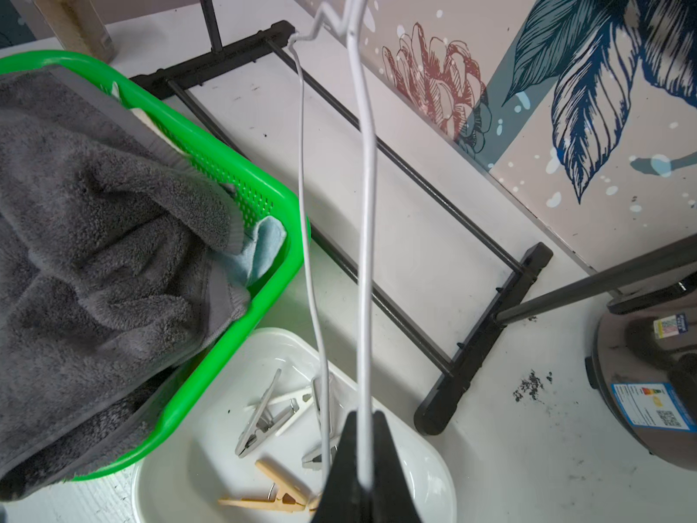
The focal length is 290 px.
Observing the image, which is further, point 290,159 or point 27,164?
point 290,159

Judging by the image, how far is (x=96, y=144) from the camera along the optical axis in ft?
0.749

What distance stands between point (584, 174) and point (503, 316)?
0.861 feet

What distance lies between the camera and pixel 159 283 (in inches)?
10.27

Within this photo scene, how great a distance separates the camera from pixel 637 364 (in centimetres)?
30.5

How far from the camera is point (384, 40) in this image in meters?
0.564

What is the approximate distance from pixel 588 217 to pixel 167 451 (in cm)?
61.6

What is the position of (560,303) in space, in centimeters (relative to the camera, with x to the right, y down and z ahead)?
(21.0, 3.9, 27.8)

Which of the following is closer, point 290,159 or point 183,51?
point 290,159

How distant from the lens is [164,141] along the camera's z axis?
0.318 metres

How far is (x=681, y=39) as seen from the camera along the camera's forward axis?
29.2 cm

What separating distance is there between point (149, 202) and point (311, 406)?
237mm

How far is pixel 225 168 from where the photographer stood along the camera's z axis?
0.327 metres

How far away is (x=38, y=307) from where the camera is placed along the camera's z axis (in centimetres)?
23.1

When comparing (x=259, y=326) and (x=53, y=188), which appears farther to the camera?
(x=259, y=326)

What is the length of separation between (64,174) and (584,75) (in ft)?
1.835

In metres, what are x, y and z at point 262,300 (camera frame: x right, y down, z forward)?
(-0.073, 0.032, 0.260)
